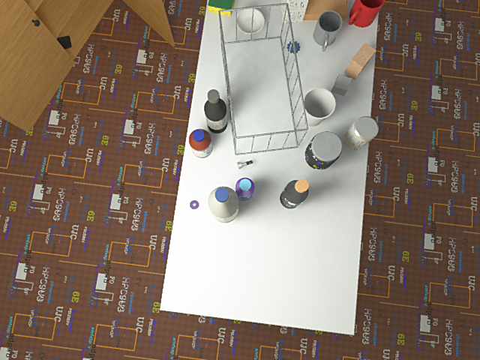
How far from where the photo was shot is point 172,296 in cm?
119.4

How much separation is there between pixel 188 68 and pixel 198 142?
119.5 centimetres

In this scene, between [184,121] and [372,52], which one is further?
[184,121]

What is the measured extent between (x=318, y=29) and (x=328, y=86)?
167mm

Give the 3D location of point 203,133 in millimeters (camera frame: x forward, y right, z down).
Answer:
(1138, -95, -123)

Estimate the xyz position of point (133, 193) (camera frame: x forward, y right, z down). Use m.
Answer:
(2.119, -0.522, 0.064)

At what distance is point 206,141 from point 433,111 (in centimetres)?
152.0

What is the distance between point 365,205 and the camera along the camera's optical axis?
2119 millimetres

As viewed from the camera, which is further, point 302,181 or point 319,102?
point 319,102

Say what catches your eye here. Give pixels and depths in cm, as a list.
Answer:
- cube [341,85]: 126.4 cm
- jar [323,150]: 115.3 cm

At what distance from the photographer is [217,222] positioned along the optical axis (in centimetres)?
123.1

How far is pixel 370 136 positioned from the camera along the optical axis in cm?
115.4

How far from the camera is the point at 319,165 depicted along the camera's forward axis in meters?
1.201

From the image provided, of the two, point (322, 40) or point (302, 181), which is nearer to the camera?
point (302, 181)

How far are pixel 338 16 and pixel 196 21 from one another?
1.199 metres

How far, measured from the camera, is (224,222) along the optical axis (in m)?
1.202

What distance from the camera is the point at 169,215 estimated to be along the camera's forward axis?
2.101 meters

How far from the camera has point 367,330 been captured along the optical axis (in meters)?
2.015
